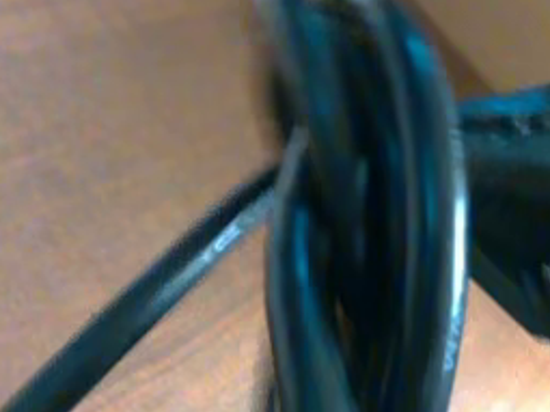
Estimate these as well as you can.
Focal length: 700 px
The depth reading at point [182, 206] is 0.564m.
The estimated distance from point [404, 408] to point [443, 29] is 0.902m.
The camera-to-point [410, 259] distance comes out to 0.066m.
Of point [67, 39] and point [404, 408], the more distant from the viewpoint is point [67, 39].
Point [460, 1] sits 0.873m from the camera.
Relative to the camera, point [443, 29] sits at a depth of 0.902m.
